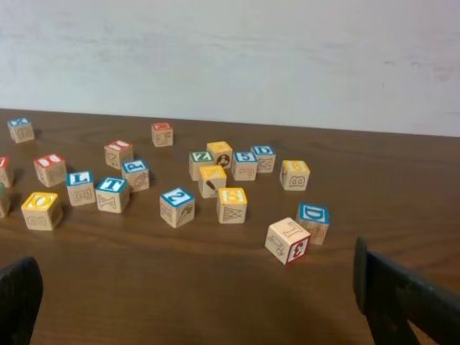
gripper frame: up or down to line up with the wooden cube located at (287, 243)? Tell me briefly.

Go down.

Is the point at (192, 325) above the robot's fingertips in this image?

No.

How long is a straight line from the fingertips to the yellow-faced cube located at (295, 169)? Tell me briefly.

The yellow-faced cube located at (295, 169) is 341 mm away.

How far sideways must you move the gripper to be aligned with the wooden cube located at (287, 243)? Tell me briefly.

Maybe 87 mm to the right.

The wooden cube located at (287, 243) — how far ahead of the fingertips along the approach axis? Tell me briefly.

That'd be 173 mm.

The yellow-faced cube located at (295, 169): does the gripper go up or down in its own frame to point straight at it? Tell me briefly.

Shift down.

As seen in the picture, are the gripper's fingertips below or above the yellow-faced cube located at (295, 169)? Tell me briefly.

The gripper's fingertips appear below the yellow-faced cube located at (295, 169) in the picture.

